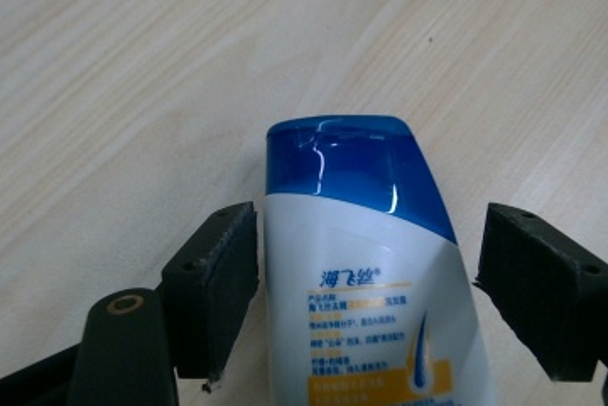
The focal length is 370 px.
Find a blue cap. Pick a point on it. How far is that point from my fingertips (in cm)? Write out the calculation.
Where the fingertips would meet: at (369, 227), depth: about 11.4 cm
Blue cap: at (350, 164), depth: about 9.4 cm
Forward = object depth - fingertip depth = 9.4 - 11.4 = -2.0 cm
Right of the fingertips: about -0.6 cm
Down from the fingertips: about -1.7 cm
Straight-line distance = sqrt(forward^2 + right^2 + down^2) = sqrt((-2.0)^2 + (-0.6)^2 + (-1.7)^2) = 2.7 cm
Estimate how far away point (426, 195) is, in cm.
9.5
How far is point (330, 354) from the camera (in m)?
0.084
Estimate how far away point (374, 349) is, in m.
0.085
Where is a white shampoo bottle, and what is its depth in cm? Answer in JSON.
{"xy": [363, 288], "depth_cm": 8.7}
